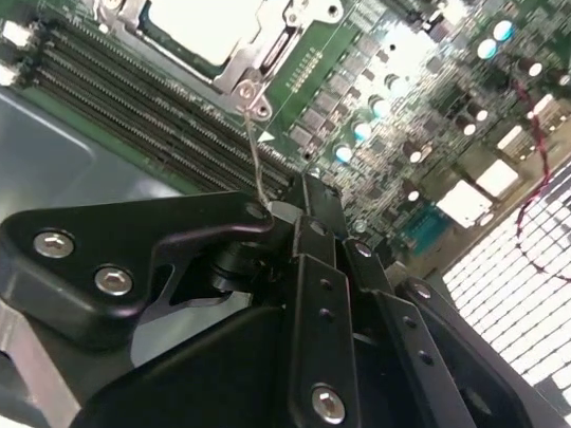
More than 3.3 in between the camera and the spot at pixel (526, 20)? Answer: yes
Range to the spot at pixel (472, 78)? Answer: The camera is 8.1 in from the spot at pixel (472, 78).
what is distance between the spot at pixel (494, 8) and the spot at pixel (533, 314) Answer: Roughly 5.3 in in a straight line.
Depth reading at the spot at pixel (418, 7)? Answer: That's 7.3 in.
